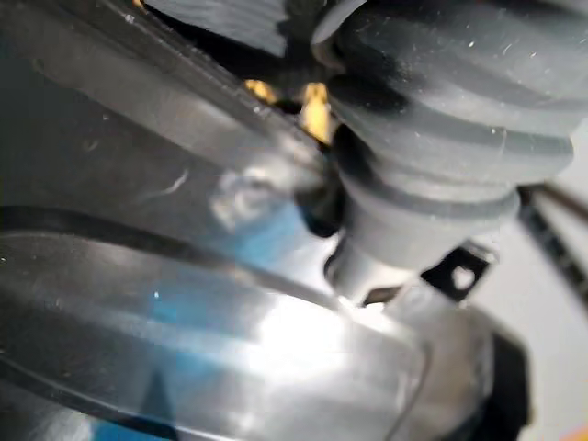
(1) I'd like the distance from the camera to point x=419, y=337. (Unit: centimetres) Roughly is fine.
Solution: 16
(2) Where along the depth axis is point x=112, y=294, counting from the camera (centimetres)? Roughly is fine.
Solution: 13
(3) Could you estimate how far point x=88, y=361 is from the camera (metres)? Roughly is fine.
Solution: 0.14
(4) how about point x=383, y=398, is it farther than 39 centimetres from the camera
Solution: No
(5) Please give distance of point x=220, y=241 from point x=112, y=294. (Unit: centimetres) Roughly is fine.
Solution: 6
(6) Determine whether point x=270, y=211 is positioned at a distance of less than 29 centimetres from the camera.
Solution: Yes
